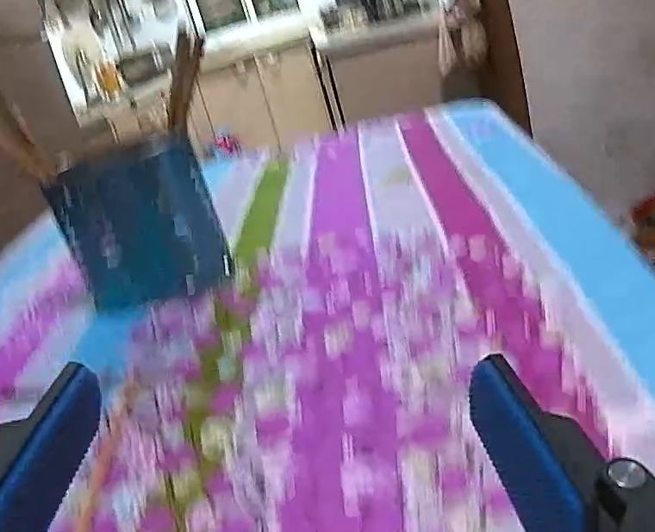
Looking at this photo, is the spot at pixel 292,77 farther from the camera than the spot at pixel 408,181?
yes
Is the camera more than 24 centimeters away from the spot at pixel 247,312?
yes
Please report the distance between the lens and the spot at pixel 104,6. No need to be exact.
Maybe 303 centimeters.
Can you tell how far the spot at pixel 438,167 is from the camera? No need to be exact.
The camera is 59 centimeters from the spot at pixel 438,167.
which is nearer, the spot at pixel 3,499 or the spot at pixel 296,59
The spot at pixel 3,499, it seems.
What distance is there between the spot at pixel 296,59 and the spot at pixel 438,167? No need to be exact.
~272 centimeters
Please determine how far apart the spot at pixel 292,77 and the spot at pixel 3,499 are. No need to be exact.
The distance is about 324 centimeters.
